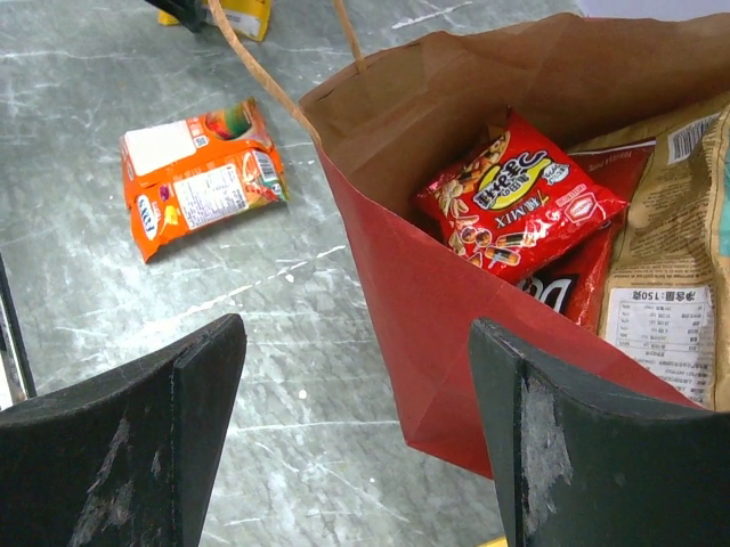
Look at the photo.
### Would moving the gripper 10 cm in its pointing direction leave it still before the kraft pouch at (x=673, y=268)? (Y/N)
N

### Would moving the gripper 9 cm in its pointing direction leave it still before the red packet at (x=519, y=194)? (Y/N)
Y

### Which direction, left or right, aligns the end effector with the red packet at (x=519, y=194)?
right

